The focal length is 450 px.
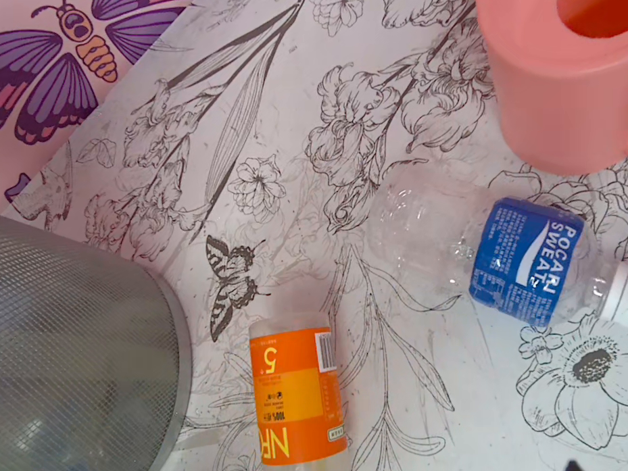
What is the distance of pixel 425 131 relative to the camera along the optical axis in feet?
1.171

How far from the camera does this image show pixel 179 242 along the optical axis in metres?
0.451

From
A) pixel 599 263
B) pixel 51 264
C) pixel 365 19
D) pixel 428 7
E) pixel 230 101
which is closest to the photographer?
pixel 599 263

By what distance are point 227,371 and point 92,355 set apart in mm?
108

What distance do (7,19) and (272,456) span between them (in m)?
0.464

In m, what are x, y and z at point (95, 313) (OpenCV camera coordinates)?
(-0.158, 0.054, 0.341)

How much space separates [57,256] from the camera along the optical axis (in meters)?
0.345

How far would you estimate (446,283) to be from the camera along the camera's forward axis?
1.053ft

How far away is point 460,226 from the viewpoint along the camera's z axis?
1.070 ft

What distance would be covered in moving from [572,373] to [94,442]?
12.72 inches

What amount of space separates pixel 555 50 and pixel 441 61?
6.65 inches

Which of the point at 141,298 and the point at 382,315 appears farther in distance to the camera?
the point at 141,298

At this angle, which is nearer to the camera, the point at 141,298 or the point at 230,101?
the point at 141,298

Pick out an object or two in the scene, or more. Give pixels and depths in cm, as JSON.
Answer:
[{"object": "orange-labelled bottle", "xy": [300, 410], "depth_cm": 28.9}, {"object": "Pocari Sweat bottle", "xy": [522, 255], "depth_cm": 24.5}]

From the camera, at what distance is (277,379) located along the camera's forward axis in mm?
295

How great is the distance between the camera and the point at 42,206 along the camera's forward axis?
571 millimetres

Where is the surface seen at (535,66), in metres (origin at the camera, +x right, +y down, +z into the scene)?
(0.102, -0.073, 0.207)

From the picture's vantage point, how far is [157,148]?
49.7cm
